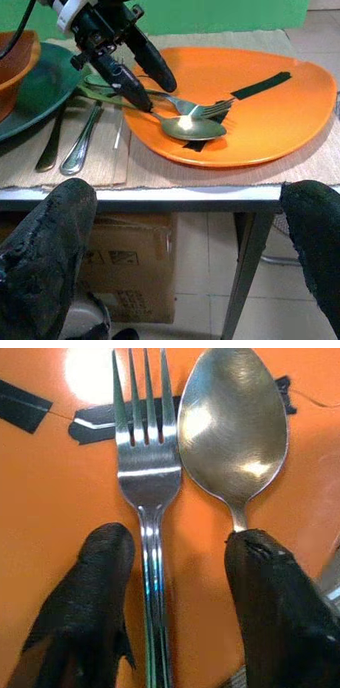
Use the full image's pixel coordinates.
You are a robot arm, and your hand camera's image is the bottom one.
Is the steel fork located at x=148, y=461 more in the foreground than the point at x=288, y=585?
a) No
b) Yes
a
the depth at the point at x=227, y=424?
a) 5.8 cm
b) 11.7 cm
b
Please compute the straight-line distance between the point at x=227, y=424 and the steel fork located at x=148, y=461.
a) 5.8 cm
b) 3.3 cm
b
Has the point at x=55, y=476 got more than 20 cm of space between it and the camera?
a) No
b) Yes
a
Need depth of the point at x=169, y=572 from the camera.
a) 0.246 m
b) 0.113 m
b
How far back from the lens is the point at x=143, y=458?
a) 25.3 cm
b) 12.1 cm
b
